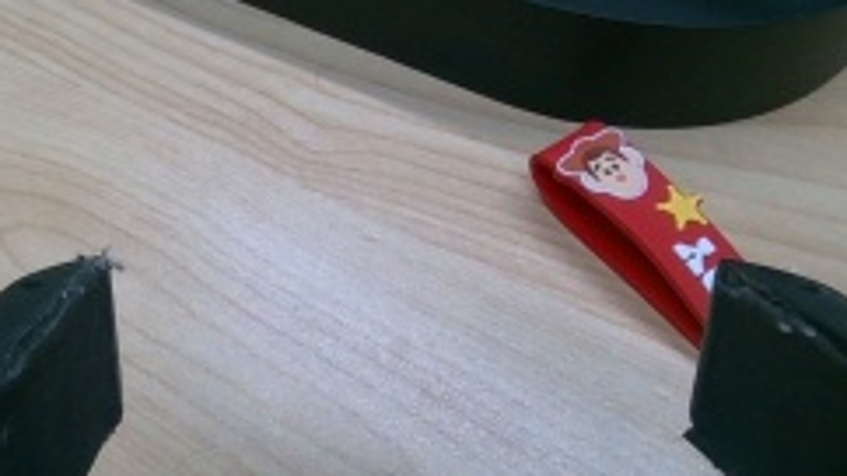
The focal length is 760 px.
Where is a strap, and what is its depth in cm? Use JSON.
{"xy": [631, 211], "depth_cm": 15.0}
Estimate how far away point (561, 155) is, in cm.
15.8
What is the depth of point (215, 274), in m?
0.161
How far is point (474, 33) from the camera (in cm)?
17.7
